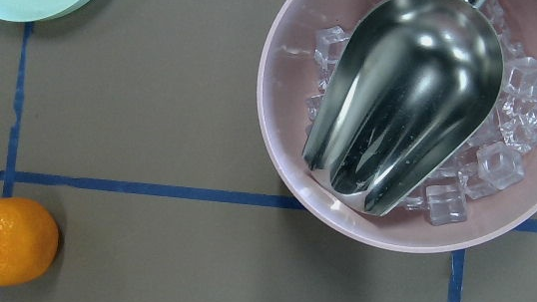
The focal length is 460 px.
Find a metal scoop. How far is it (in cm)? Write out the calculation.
Location: (415, 82)
Endpoints: (356, 27), (496, 96)
Apparent size = √((496 - 356)² + (96 - 27)²) = 156 px
True size ≈ 9.7 cm
Depth = focal length × true size / apparent size = 460 × 9.7 / 156 = 28.6 cm
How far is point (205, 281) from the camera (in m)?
0.40
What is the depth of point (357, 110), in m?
0.30
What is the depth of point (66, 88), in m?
0.43
